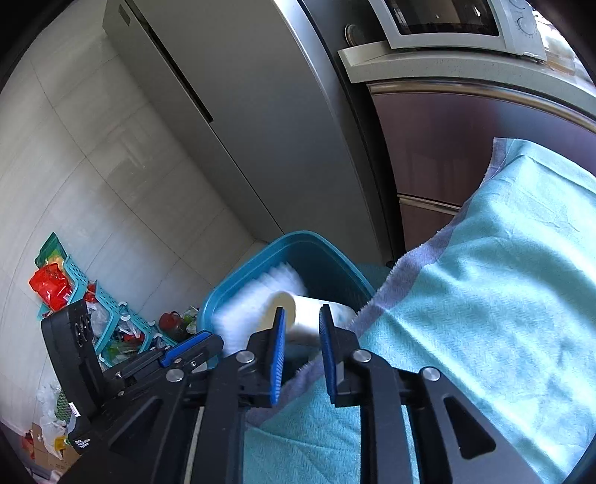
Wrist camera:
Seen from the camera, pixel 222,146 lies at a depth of 78.5 centimeters.
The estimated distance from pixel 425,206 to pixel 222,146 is 75.6 centimeters.
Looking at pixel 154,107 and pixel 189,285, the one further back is pixel 189,285.
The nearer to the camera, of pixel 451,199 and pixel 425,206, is pixel 451,199.
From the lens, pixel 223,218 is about 134.3 centimeters away.
